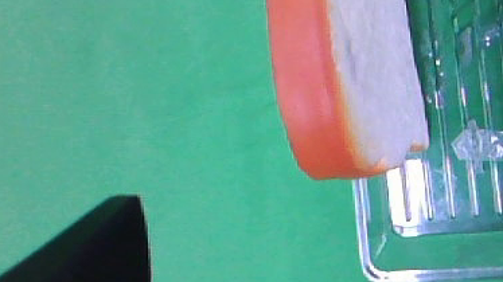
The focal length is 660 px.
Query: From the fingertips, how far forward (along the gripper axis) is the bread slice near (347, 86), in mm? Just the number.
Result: 86
